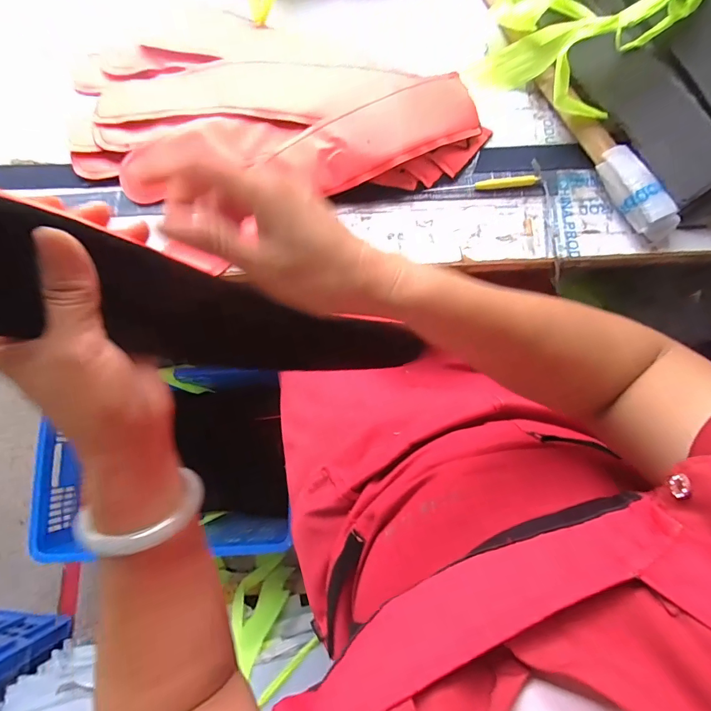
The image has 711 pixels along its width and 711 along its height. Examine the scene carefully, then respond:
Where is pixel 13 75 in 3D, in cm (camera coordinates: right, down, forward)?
(-49.5, -40.5, 55.7)

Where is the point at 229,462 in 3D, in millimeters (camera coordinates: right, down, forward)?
(-387, 327, 1181)

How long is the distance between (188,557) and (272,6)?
665 mm

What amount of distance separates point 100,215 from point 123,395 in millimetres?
94

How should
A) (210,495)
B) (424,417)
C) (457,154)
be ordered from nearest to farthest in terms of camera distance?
(424,417) < (457,154) < (210,495)

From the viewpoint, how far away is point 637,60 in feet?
1.486

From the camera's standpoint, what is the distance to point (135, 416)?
0.206 metres

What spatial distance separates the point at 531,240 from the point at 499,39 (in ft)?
0.976

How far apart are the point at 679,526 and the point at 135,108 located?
69.1 cm

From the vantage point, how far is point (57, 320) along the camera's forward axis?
18.2cm

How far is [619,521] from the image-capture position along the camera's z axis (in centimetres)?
21.6

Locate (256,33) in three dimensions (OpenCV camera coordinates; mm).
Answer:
(-134, -437, 522)

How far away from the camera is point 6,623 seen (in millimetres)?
1019

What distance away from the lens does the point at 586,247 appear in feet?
1.535

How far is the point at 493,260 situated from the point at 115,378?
420 mm

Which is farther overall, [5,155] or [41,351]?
[5,155]

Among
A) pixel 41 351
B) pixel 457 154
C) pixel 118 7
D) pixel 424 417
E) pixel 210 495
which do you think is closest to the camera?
pixel 41 351

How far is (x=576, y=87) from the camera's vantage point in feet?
1.629

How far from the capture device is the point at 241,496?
3.886ft

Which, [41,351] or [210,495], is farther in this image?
[210,495]

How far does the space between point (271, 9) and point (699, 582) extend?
0.721 metres

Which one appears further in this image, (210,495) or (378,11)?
(210,495)

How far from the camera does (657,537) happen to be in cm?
19.4
